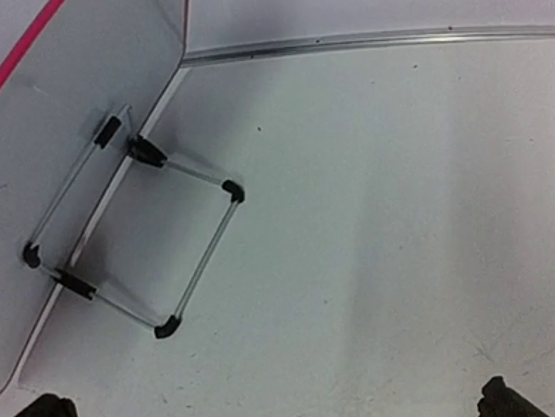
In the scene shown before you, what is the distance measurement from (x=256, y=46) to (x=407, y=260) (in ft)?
1.047

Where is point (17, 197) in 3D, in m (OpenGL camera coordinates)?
(-0.166, 0.005, -0.282)

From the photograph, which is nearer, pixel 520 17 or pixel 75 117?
pixel 75 117

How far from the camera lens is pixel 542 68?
0.413 metres

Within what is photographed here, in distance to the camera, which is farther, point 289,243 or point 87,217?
point 87,217

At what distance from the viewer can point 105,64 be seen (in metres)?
0.314

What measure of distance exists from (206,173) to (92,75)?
7.82 inches

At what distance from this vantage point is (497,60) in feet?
1.430

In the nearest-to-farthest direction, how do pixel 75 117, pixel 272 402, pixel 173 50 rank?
pixel 75 117, pixel 272 402, pixel 173 50

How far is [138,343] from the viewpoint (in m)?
0.425

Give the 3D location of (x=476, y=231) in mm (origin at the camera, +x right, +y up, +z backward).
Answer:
(160, -20, -370)

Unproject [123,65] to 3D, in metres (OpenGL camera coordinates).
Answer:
(-0.117, 0.108, -0.348)

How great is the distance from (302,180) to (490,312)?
0.668ft

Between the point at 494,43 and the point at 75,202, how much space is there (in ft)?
1.419

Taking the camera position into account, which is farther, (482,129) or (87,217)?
(87,217)

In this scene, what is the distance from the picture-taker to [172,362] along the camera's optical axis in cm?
40.6

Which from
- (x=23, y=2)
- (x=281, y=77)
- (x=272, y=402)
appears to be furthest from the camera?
(x=23, y=2)

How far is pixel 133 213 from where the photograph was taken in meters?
0.496

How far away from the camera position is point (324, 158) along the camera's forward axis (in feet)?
1.476

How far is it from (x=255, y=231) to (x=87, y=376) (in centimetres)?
21.5

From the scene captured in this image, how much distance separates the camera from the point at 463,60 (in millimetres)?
448

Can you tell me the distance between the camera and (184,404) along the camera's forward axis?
38.5 cm

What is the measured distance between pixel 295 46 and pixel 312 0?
0.199 feet
